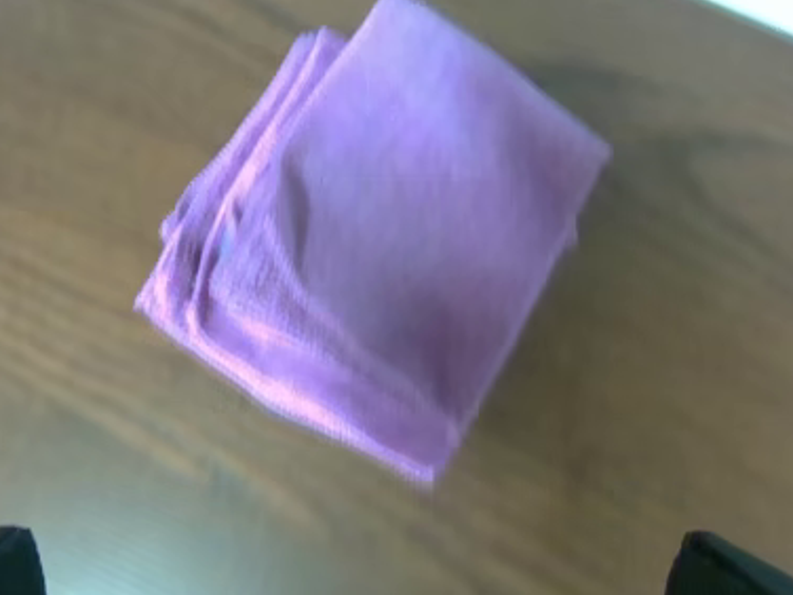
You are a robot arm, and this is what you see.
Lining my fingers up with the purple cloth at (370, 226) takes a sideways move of 0.9 centimetres right.
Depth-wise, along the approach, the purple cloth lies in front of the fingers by 19.2 centimetres.
